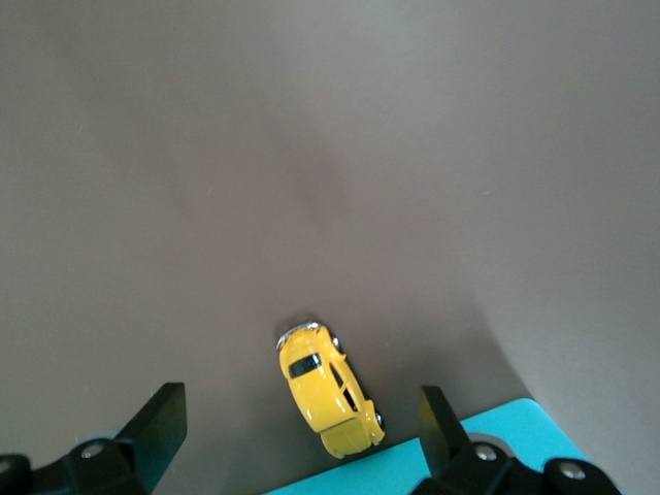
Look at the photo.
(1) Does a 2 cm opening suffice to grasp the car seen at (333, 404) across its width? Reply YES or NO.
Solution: NO.
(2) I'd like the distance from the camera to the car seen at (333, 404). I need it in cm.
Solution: 27.9 cm.
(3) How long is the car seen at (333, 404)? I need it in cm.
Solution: 10.3 cm.
